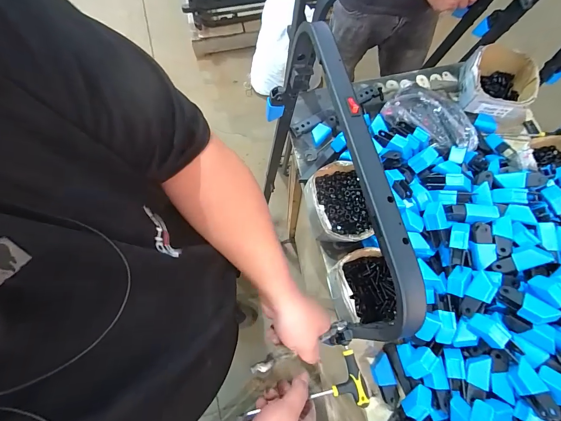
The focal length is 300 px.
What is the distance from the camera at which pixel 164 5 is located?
171.0 centimetres

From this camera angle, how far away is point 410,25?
3.288 feet

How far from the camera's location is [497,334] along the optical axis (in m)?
0.489

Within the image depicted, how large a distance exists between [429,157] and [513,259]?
241mm

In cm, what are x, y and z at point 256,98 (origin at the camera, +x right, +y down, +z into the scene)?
(-14.3, -65.9, 175.0)

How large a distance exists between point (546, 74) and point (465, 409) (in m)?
0.790

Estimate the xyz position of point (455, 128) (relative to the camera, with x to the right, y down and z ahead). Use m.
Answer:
(0.415, -0.194, 0.704)

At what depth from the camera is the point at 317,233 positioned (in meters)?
0.642

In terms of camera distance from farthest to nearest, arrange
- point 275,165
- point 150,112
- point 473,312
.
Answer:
point 275,165, point 473,312, point 150,112

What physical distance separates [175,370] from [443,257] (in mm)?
550

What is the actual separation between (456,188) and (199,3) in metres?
1.754

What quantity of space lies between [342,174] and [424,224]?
0.660 ft

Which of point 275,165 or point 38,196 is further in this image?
point 275,165

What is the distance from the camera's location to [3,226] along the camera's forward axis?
0.150 meters

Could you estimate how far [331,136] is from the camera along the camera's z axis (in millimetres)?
740

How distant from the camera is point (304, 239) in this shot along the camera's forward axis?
3.304 feet

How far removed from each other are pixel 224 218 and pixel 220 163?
6.2cm

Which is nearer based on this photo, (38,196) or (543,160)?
(38,196)

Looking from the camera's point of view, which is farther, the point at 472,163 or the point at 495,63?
the point at 495,63

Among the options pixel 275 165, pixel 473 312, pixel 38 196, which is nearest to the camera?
pixel 38 196

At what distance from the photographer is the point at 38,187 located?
0.167 metres

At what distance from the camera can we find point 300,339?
38.2 centimetres

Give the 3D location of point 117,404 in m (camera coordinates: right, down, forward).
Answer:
(-0.116, 0.139, 0.212)
